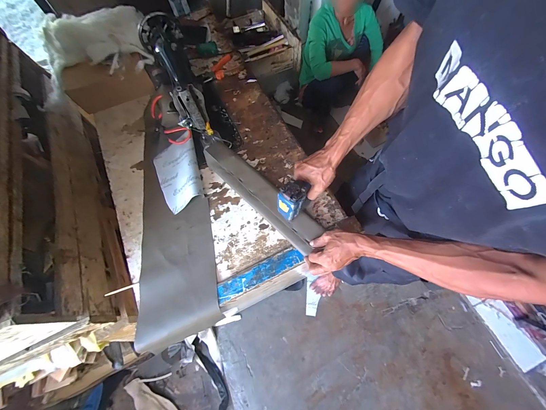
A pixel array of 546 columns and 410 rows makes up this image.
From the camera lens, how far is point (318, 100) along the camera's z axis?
1507 mm

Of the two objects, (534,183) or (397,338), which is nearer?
(534,183)

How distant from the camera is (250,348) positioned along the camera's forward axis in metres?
1.113

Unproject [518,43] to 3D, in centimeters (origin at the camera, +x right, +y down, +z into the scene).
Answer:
(16.7, -11.0, 15.9)

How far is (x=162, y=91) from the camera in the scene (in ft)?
2.315

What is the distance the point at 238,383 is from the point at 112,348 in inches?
22.08

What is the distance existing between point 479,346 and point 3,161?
1821 millimetres

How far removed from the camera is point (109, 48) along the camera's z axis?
0.717m

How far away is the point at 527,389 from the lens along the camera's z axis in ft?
3.189

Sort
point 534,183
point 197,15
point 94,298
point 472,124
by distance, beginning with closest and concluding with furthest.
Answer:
point 534,183, point 472,124, point 94,298, point 197,15

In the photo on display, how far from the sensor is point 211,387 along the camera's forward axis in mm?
1170

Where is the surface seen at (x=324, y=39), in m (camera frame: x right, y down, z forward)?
(0.256, -0.826, 1.160)

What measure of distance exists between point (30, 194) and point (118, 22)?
1.928 ft

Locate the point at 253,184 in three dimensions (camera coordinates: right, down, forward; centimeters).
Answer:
(-5.4, -5.8, 64.8)

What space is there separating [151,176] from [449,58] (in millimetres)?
733

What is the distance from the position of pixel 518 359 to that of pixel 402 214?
1.220m

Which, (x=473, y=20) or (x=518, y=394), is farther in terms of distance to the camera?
(x=518, y=394)

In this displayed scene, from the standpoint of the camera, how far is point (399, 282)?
2.122 ft

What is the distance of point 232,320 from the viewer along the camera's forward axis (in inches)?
45.37

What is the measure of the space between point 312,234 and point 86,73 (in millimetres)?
853

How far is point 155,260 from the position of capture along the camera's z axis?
23.86 inches

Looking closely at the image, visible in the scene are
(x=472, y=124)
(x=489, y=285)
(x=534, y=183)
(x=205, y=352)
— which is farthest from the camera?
(x=205, y=352)

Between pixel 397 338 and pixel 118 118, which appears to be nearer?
pixel 118 118
